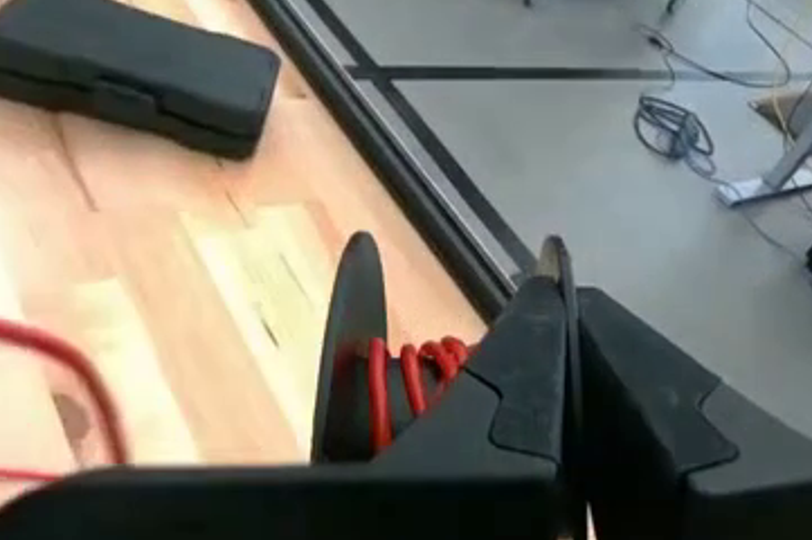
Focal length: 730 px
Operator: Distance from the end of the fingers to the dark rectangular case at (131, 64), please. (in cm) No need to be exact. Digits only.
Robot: 40
